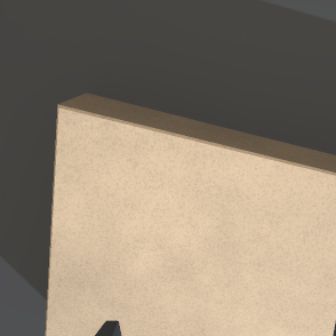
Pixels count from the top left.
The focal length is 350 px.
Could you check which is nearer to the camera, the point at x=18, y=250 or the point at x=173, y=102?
The point at x=173, y=102.
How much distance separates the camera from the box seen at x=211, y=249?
5.2 inches.
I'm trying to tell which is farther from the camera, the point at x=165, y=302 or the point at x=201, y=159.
The point at x=165, y=302.
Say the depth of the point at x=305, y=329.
5.5 inches.
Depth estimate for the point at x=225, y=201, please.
4.9 inches.
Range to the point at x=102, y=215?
5.3 inches.
